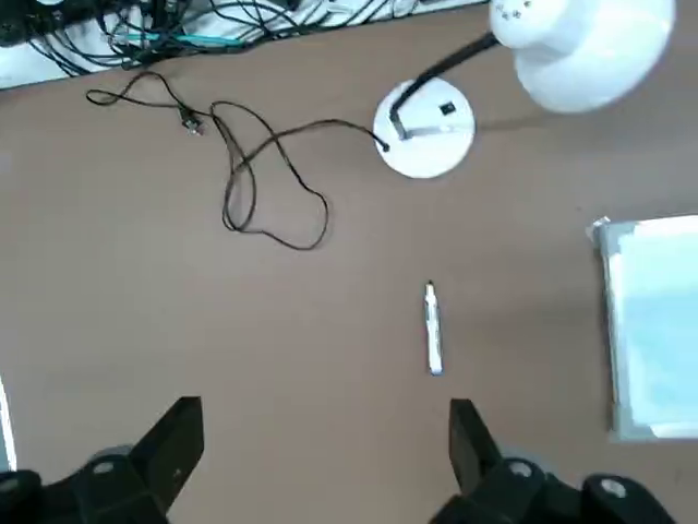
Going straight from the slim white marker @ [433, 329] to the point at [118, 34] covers 0.661 m.
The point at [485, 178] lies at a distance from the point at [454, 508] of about 0.576 m.
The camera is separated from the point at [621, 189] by 0.576 m.
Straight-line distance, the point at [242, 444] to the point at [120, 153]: 0.499 m.
